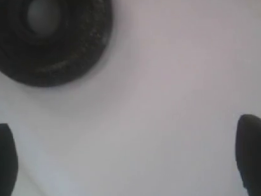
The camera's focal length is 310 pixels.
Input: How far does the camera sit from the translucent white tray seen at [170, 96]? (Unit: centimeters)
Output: Approximately 20.7cm
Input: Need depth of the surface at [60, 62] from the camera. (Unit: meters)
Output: Approximately 0.212m
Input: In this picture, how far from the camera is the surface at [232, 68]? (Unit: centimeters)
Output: Approximately 20.3cm
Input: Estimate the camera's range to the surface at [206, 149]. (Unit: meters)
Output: Approximately 0.206m
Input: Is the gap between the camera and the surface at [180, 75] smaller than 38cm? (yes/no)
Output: Yes
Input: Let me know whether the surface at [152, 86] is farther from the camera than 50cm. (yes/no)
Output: No
